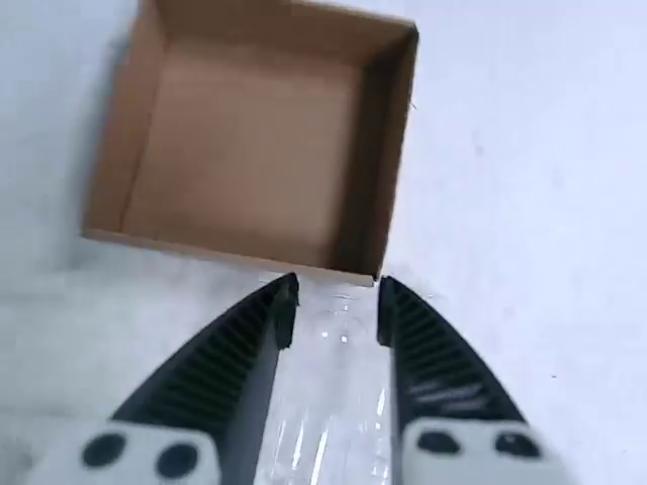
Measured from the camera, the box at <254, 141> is 30.2 centimetres away.
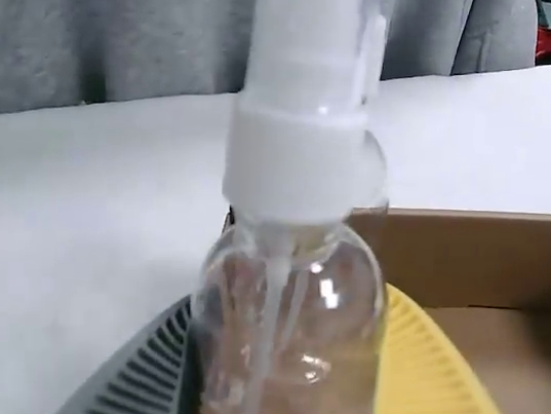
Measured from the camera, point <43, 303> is 19.4 centimetres away.
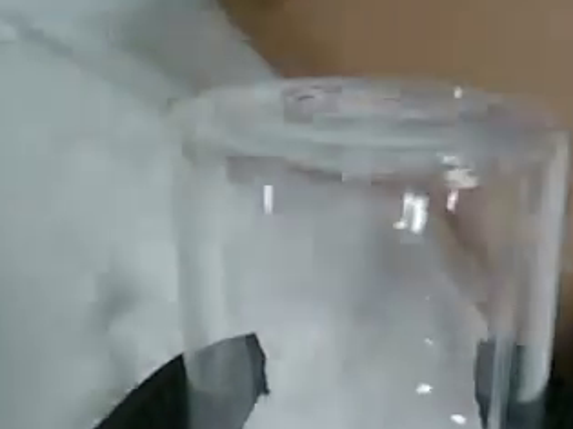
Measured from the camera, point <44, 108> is 27.1 centimetres away.
